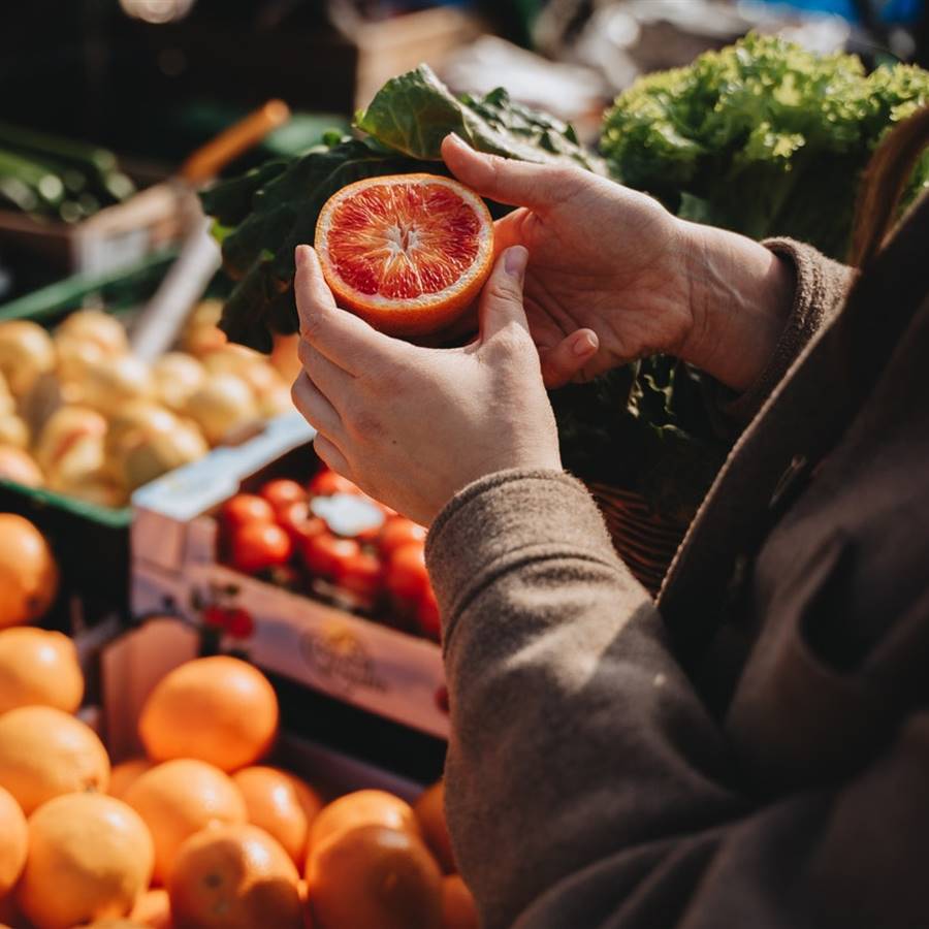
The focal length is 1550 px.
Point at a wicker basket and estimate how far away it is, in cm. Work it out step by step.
Pixel: (639, 533)
Endpoints: (596, 482), (666, 572)
Size in pixels = sqrt((666 - 596)**2 + (572 - 482)**2) = 114 px
Actual size ~ 5.4 cm
Depth = focal length * actual size / size in pixels = 1550 * 5.4 / 114 = 73.4 cm
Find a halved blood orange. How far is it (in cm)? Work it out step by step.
Pixel: (406, 251)
Endpoints: (315, 243), (492, 255)
Size in pixels = sqrt((492 - 315)**2 + (255 - 243)**2) = 177 px
Actual size ~ 7.7 cm
Depth = focal length * actual size / size in pixels = 1550 * 7.7 / 177 = 67.4 cm
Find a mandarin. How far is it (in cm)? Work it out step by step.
Pixel: (211, 713)
Endpoints: (139, 722), (277, 706)
Size in pixels = sqrt((277 - 139)**2 + (722 - 706)**2) = 139 px
Actual size ~ 7.4 cm
Depth = focal length * actual size / size in pixels = 1550 * 7.4 / 139 = 82.5 cm
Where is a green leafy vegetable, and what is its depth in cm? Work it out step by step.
Pixel: (344, 161)
Endpoints: (223, 260), (508, 99)
Size in pixels = sqrt((508 - 223)**2 + (260 - 99)**2) = 327 px
Actual size ~ 15.5 cm
Depth = focal length * actual size / size in pixels = 1550 * 15.5 / 327 = 73.5 cm
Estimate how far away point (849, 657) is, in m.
0.492
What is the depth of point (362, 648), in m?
0.864
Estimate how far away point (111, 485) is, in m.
1.011
